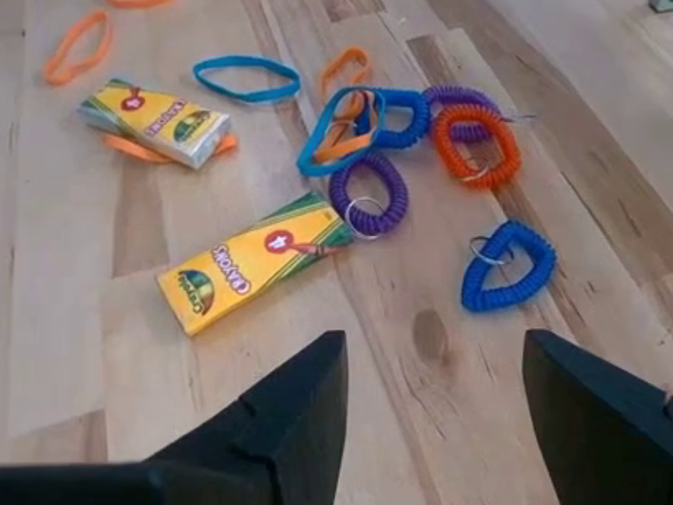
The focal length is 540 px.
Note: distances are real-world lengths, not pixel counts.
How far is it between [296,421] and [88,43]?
429mm

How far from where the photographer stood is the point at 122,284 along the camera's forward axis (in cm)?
29.6

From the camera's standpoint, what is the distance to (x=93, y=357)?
0.275m

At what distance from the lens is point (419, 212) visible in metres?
0.298

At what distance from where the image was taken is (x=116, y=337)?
27.9 centimetres

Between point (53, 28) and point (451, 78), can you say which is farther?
point (53, 28)

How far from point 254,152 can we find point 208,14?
0.156 m

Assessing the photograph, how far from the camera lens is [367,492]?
8.79 inches

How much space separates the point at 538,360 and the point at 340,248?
19.9 centimetres

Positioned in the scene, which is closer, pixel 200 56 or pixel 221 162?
pixel 221 162

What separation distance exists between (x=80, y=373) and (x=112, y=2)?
31.2cm

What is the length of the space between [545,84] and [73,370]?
32.3 cm

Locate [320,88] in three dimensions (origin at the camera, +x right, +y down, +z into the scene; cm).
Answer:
(-1.0, -11.1, 36.3)

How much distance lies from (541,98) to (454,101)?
0.192ft

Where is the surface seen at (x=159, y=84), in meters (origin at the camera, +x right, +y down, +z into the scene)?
(-0.121, -0.115, 0.382)

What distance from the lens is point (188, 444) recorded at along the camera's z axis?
0.063 metres

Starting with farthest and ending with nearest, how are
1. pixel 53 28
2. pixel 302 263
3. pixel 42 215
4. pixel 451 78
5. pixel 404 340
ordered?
pixel 53 28, pixel 451 78, pixel 42 215, pixel 302 263, pixel 404 340

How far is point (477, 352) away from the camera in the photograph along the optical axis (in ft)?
0.820

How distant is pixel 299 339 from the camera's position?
26.6cm

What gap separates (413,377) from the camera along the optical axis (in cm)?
24.8

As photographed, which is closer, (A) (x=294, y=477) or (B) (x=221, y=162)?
(A) (x=294, y=477)

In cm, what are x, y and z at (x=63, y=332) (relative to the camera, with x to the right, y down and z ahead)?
(-13.7, 4.1, 28.5)

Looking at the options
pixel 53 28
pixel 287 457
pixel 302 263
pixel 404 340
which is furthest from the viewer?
pixel 53 28
